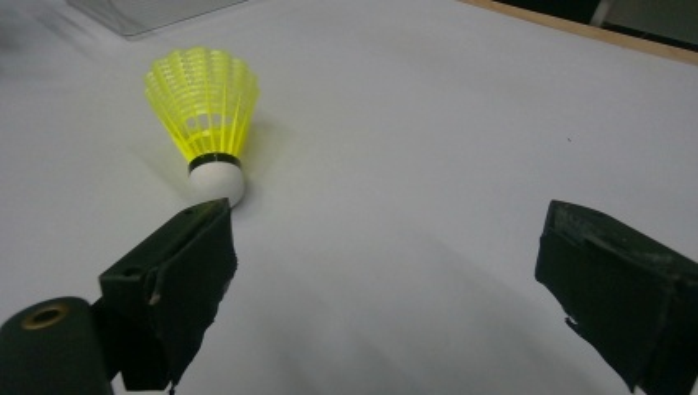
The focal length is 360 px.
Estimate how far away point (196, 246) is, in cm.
7.4
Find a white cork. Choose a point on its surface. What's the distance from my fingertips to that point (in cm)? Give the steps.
Where the fingertips would meet: at (376, 218), depth ≈ 11.2 cm
White cork: at (219, 180), depth ≈ 17.9 cm
Ahead = object depth − fingertip depth = 17.9 − 11.2 = 6.7 cm
Right of the fingertips ≈ -7.3 cm
Down from the fingertips ≈ -1.5 cm
Total distance = √(ahead² + right² + down²) = √(6.7² + (-7.3)² + (-1.5)²) = 10.0 cm
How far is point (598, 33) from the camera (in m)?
0.355
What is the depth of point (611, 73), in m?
0.295
